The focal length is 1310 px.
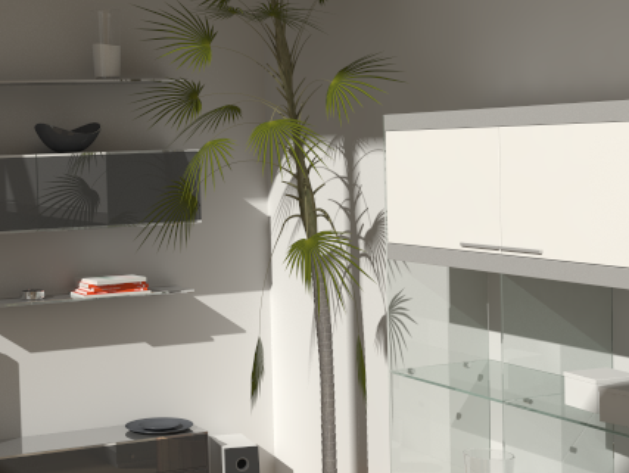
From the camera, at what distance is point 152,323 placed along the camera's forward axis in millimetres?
5724

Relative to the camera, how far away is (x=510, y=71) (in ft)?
14.5

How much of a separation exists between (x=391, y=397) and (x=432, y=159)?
32.7 inches

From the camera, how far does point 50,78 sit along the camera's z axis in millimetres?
5437

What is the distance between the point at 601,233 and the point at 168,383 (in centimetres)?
276

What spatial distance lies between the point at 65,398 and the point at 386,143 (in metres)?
2.04

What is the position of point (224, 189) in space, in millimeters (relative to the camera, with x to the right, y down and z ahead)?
(-404, -212, 5861)

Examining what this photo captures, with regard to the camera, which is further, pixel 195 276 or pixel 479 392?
pixel 195 276

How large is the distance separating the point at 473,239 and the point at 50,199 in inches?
76.3

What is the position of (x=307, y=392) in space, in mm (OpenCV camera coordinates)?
(-36, 681, 5749)

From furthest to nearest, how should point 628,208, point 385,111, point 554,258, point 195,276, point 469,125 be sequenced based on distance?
point 195,276
point 385,111
point 469,125
point 554,258
point 628,208

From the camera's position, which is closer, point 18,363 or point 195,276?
point 18,363

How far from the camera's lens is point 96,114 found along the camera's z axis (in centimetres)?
555

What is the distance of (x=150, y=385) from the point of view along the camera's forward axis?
226 inches

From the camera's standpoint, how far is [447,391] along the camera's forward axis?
14.8ft

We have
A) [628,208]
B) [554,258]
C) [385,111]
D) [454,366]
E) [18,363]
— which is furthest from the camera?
[18,363]

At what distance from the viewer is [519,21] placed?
171 inches

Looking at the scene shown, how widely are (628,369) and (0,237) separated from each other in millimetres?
2633

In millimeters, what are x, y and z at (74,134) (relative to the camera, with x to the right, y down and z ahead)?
(-972, -413, 5230)

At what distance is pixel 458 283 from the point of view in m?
4.52

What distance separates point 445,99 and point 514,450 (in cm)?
138

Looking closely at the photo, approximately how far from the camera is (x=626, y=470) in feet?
13.3

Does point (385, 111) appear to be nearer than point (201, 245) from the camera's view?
Yes
